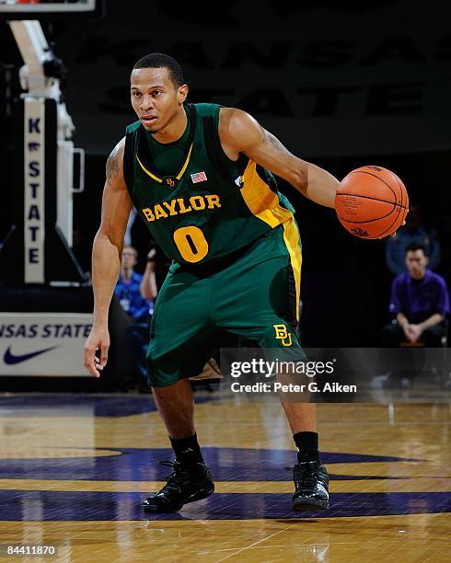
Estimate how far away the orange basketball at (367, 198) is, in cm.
730.3
